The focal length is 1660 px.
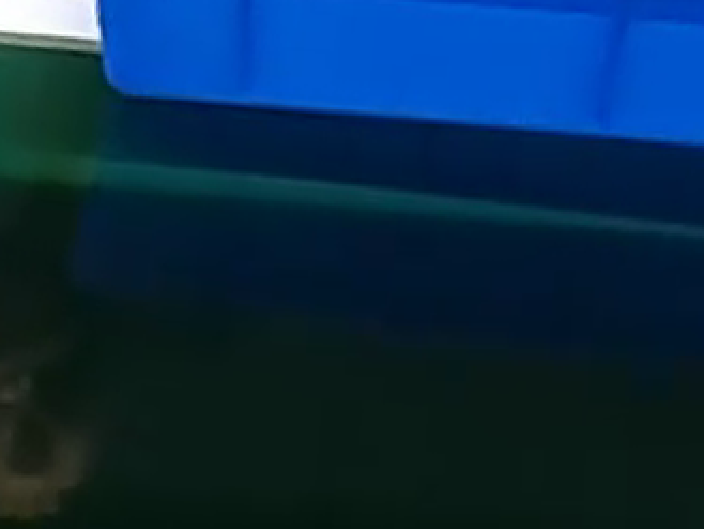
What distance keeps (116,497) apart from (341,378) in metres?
0.23

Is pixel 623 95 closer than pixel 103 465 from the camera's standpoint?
Yes

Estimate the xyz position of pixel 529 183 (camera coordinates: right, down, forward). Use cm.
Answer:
(11.9, -5.4, 111.9)

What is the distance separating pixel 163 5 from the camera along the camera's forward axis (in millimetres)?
563

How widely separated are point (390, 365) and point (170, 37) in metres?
0.94

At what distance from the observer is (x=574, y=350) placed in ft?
4.88

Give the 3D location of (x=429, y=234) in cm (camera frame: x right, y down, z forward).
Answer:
(6.8, -2.6, 146.6)

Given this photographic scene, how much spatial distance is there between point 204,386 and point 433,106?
2.913 feet

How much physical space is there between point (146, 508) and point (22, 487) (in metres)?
0.36

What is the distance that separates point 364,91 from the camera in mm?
579

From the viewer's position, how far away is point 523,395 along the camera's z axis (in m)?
1.48

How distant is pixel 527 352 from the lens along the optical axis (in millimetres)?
1480

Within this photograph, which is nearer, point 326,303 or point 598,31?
point 598,31

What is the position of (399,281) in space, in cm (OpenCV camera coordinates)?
(4.2, 1.5, 147.0)

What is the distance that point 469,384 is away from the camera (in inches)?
58.68

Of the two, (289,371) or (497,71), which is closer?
(497,71)

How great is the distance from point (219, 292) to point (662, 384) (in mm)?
391

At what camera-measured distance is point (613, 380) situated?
147.3 cm

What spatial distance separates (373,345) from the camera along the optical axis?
1.47 meters

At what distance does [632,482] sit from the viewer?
1.45 meters

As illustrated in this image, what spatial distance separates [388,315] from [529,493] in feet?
0.67
